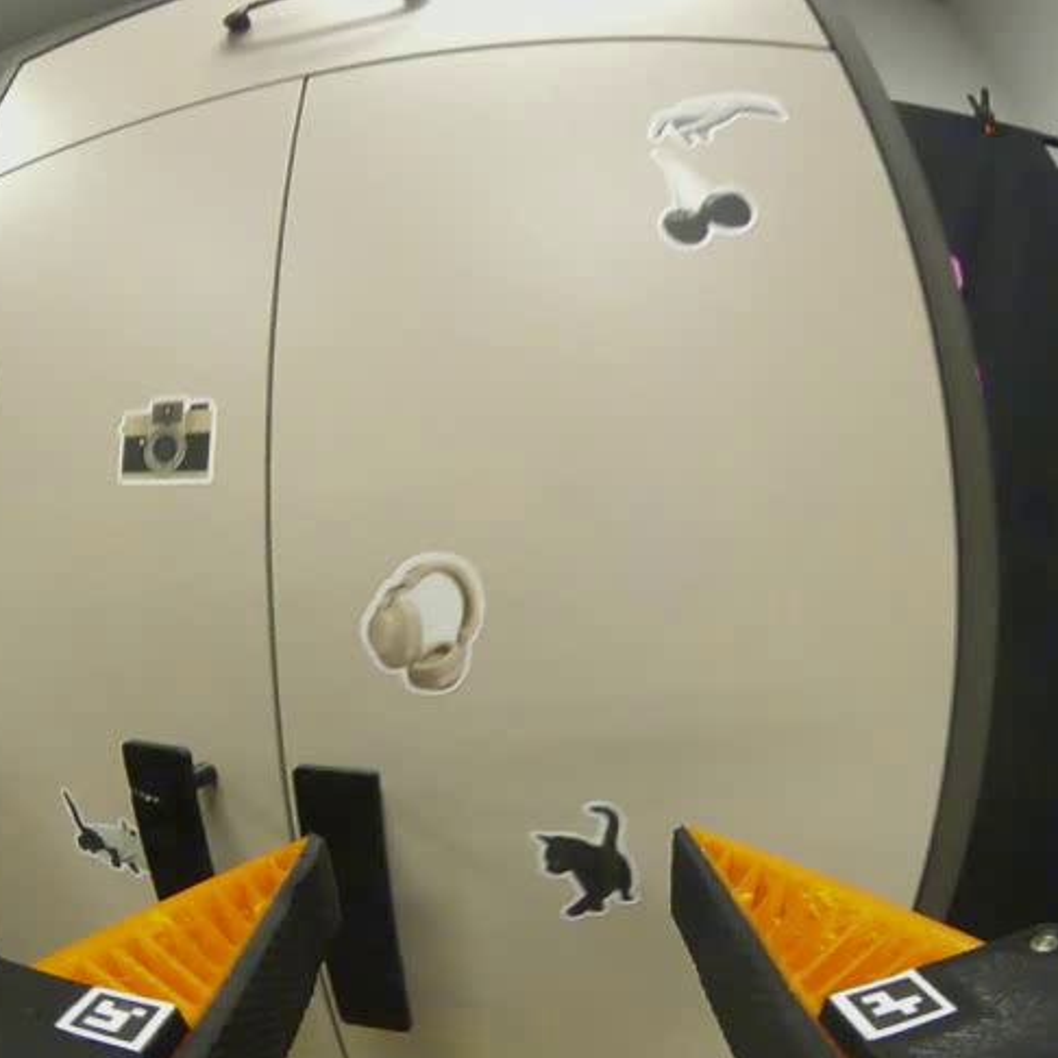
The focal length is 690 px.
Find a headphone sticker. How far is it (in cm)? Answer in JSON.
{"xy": [427, 608], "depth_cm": 25.5}
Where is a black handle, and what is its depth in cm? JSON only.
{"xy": [340, 793], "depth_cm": 23.4}
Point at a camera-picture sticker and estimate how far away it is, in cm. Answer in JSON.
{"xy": [166, 434], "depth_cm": 27.6}
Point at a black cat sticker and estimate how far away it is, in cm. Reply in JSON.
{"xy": [582, 858], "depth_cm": 23.8}
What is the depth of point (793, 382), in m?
0.24
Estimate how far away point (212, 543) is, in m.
0.27
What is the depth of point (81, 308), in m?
0.28
